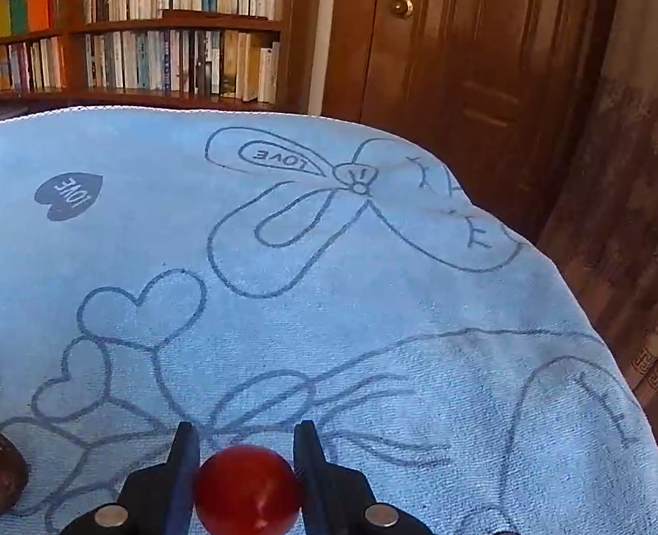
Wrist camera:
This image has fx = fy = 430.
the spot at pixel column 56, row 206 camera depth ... 29.4 centimeters.
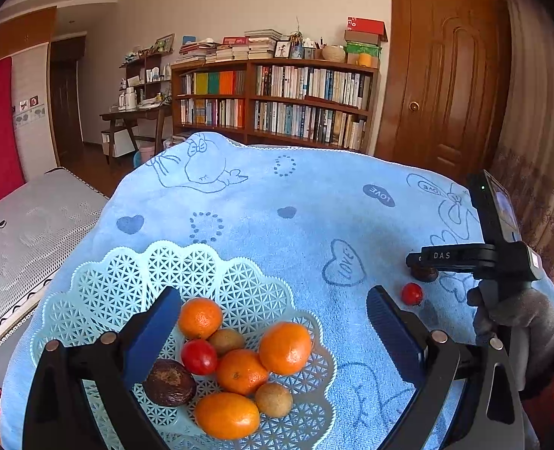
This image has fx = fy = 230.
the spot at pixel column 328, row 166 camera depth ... 49.5 centimeters.
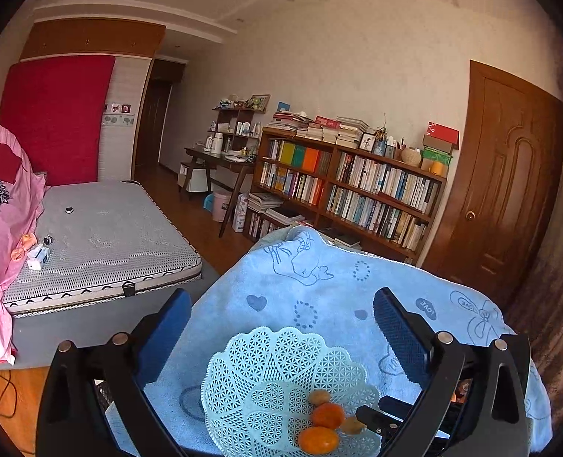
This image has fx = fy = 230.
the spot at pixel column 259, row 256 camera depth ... 43.2 centimeters.
